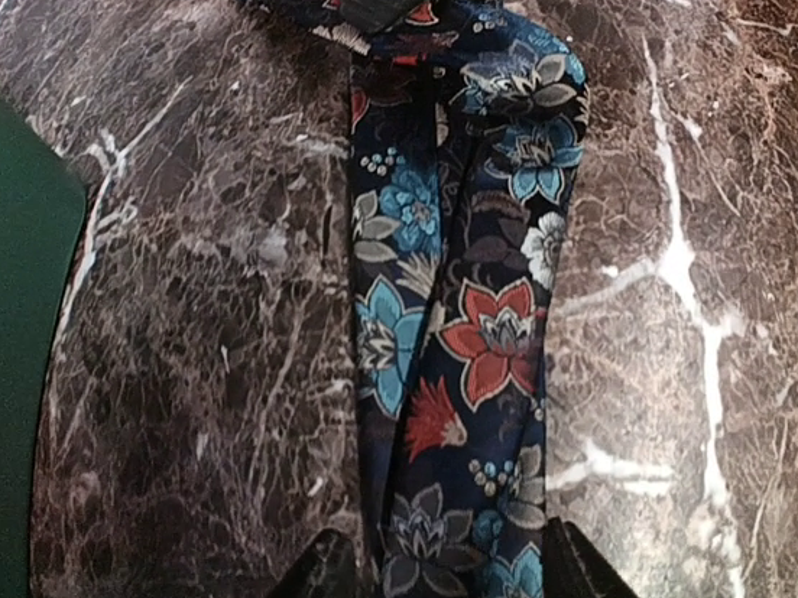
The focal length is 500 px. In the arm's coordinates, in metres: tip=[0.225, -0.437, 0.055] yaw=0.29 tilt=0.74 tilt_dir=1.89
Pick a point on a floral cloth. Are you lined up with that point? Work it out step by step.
Floral cloth: pixel (470, 97)
Where the gripper would land, going straight down: (451, 530)
Error right in the image ≈ 0.009 m
Error up in the image ≈ 0.121 m
Image right, in the arm's axes = (cos(yaw), sin(yaw)) = (cos(0.29), sin(0.29)) = (0.958, 0.286)
Image up, in the arm's axes = (-sin(yaw), cos(yaw)) = (-0.286, 0.958)
Move = error right × image right + error up × image up = 0.009 × (0.958, 0.286) + 0.121 × (-0.286, 0.958) = (-0.026, 0.118) m
Target = tip + move = (0.225, -0.437) + (-0.026, 0.118) = (0.199, -0.319) m
Length of the move = √((-0.026)² + 0.118²) = 0.121 m
Lined up (within 0.02 m)? 0.121 ≥ 0.02, so no
